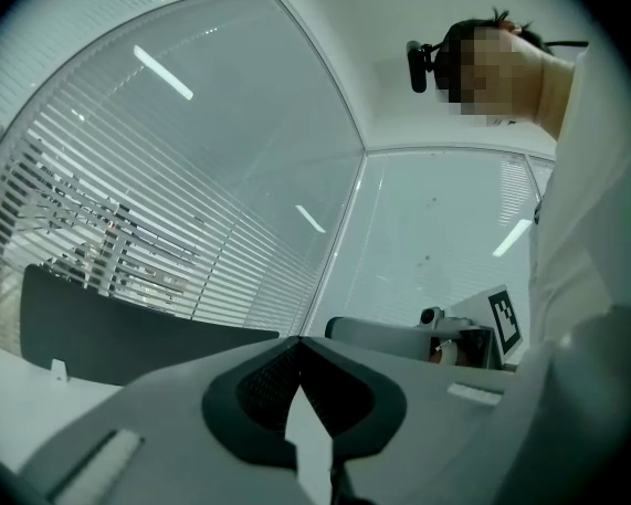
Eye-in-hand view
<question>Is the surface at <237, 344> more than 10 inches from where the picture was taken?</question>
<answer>Yes</answer>
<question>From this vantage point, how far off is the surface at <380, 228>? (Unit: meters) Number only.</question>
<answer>0.945</answer>
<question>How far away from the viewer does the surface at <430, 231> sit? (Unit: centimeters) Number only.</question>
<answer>80.0</answer>
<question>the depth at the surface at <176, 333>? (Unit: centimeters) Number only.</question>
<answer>31.5</answer>
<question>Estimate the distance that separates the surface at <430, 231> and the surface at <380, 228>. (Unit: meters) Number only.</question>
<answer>0.271</answer>
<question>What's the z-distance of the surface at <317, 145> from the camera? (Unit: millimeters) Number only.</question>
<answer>761</answer>
